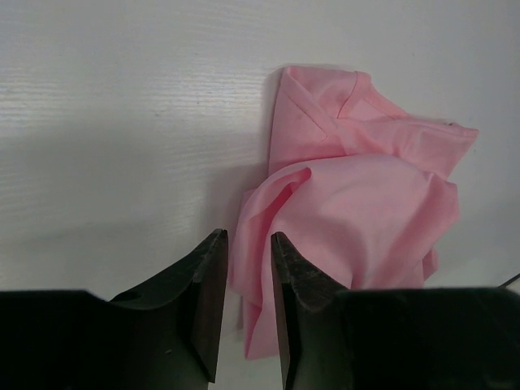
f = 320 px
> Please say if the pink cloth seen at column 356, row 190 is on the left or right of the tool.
right
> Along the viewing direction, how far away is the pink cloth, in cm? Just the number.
25.6
